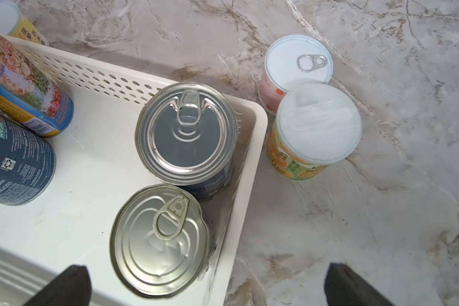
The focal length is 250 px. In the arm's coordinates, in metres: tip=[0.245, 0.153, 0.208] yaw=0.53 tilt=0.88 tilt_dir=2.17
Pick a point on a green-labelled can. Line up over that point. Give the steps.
Green-labelled can: pixel (318, 128)
Spot straight below the gripper: (223, 263)
Offset right in the picture: about 0.088 m
Offset up in the picture: about 0.105 m
Picture right, in the arm's axes = (cos(yaw), sin(yaw)) = (cos(0.53), sin(0.53)) = (0.863, 0.506)
Picture up, in the arm's axes = (-sin(yaw), cos(yaw)) = (-0.506, 0.863)
Move = offset right * picture right + offset up * picture up = 0.088 * (0.863, 0.506) + 0.105 * (-0.506, 0.863) = (0.023, 0.135) m
Target = tip + move = (0.245, 0.153) + (0.023, 0.135) = (0.268, 0.288) m
Length of the move = sqrt(0.023^2 + 0.135^2) = 0.137 m
Lined up before moving (within 0.02 m)? 0.137 >= 0.02, so no
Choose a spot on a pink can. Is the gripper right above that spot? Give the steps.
Pink can: pixel (298, 66)
Spot straight below the gripper: (223, 263)
Offset right in the picture: about 0.086 m
Offset up in the picture: about 0.187 m
Picture right, in the arm's axes = (cos(yaw), sin(yaw)) = (cos(0.53), sin(0.53)) = (0.863, 0.506)
Picture up, in the arm's axes = (-sin(yaw), cos(yaw)) = (-0.506, 0.863)
Move = offset right * picture right + offset up * picture up = 0.086 * (0.863, 0.506) + 0.187 * (-0.506, 0.863) = (-0.020, 0.205) m
Target = tip + move = (0.245, 0.153) + (-0.020, 0.205) = (0.225, 0.358) m
Length of the move = sqrt((-0.020)^2 + 0.205^2) = 0.206 m
Lined up (within 0.02 m)? 0.206 >= 0.02, so no
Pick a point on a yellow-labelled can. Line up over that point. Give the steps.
Yellow-labelled can: pixel (11, 86)
Spot straight below the gripper: (223, 263)
Offset right in the picture: about -0.211 m
Offset up in the picture: about 0.150 m
Picture right, in the arm's axes = (cos(yaw), sin(yaw)) = (cos(0.53), sin(0.53)) = (0.863, 0.506)
Picture up, in the arm's axes = (-sin(yaw), cos(yaw)) = (-0.506, 0.863)
Move = offset right * picture right + offset up * picture up = -0.211 * (0.863, 0.506) + 0.150 * (-0.506, 0.863) = (-0.258, 0.023) m
Target = tip + move = (0.245, 0.153) + (-0.258, 0.023) = (-0.013, 0.176) m
Length of the move = sqrt((-0.258)^2 + 0.023^2) = 0.259 m
Lined up before moving (within 0.02 m)? 0.259 >= 0.02, so no
